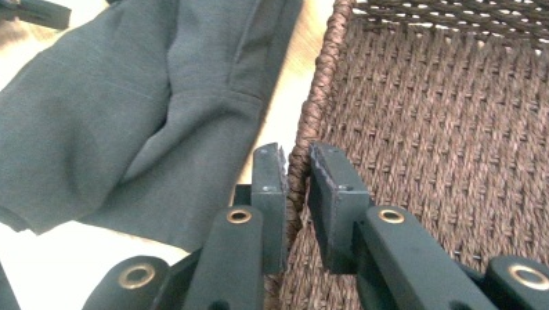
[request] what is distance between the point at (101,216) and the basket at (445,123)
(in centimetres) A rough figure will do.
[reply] 25 cm
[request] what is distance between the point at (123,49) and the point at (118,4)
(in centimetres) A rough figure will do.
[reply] 9 cm
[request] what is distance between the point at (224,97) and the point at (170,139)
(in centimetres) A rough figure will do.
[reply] 5 cm
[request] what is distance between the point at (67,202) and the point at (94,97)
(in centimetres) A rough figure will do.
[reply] 7 cm
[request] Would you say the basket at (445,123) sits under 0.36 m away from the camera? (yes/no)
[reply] yes
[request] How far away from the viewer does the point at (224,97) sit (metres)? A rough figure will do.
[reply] 0.20 m
